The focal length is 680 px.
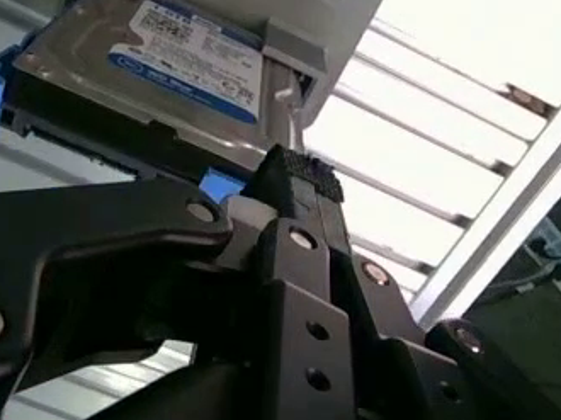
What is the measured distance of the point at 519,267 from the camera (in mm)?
1418

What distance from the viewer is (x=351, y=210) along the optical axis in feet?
1.345

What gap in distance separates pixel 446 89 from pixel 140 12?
0.564ft

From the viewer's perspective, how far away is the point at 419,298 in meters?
0.442

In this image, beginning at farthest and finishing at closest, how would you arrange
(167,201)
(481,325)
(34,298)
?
(481,325)
(167,201)
(34,298)

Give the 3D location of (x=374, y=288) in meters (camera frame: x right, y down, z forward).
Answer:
(0.018, 0.015, 0.127)

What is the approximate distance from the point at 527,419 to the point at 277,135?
0.161 meters

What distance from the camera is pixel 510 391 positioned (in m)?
0.113

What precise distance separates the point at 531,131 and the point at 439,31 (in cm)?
8.1

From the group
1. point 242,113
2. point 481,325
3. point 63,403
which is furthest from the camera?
point 481,325

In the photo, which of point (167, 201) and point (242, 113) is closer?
point (167, 201)

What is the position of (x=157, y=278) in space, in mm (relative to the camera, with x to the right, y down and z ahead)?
(-20, 11, 108)

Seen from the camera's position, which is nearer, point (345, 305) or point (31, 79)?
point (345, 305)

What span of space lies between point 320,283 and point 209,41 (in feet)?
0.682

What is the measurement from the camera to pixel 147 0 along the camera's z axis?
12.13 inches

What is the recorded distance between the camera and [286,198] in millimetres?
150

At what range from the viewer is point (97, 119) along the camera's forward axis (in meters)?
0.213

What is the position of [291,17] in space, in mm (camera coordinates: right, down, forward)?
(5, -97, 343)

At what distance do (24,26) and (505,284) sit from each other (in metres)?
1.265

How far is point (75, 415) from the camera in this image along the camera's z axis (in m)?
0.501

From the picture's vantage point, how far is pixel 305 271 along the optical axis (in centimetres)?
11.6

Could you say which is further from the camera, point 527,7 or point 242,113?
point 527,7

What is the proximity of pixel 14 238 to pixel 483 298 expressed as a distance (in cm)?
146.5
